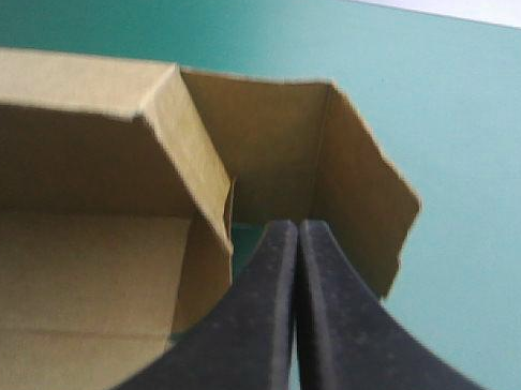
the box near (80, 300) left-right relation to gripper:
Left
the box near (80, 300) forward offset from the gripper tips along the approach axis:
23cm
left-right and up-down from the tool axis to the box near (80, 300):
Left 16cm and down 20cm
